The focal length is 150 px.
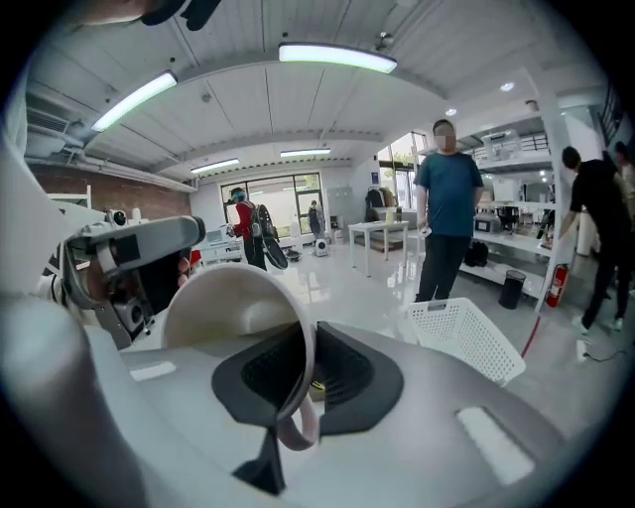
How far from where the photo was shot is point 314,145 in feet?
11.699

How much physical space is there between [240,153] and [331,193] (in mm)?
2934

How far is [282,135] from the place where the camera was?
8.835ft

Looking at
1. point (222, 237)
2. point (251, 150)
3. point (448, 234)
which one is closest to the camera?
point (448, 234)

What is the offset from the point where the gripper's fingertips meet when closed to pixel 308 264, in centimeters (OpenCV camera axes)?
(-15.7, 28.9, 313.0)

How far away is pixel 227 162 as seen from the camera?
111.35 inches

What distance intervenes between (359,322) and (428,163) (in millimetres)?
1582

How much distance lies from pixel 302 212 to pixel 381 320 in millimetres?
4420

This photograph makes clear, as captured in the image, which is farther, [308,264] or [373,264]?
[308,264]

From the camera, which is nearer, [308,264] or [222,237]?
[222,237]

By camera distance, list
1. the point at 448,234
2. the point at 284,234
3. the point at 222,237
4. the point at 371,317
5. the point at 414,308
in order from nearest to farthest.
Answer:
the point at 414,308 < the point at 448,234 < the point at 371,317 < the point at 222,237 < the point at 284,234

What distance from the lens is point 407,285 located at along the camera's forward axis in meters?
1.769

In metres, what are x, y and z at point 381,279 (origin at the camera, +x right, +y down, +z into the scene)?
(0.971, 0.452, 2.083)

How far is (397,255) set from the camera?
9.730ft

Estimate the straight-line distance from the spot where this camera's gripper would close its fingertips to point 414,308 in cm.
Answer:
53.7

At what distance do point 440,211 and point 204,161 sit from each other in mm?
4718

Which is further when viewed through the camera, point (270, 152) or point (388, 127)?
point (270, 152)

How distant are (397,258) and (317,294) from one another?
1.872m

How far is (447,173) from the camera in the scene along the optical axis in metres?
0.902

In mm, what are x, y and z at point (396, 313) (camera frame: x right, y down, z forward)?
(803, 641, 1321)

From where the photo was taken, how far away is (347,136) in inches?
116.88

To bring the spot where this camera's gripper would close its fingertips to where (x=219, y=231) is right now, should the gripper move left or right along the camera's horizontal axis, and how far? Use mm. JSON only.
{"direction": "left", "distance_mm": 1543}

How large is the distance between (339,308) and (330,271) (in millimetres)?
1101

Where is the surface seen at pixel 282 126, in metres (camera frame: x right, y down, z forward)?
(-0.658, -2.418, 2.450)

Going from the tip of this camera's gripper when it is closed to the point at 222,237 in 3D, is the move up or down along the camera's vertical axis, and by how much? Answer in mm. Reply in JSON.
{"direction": "up", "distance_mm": 232}

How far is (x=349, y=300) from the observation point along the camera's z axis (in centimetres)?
169.9

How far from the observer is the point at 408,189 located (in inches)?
229.20
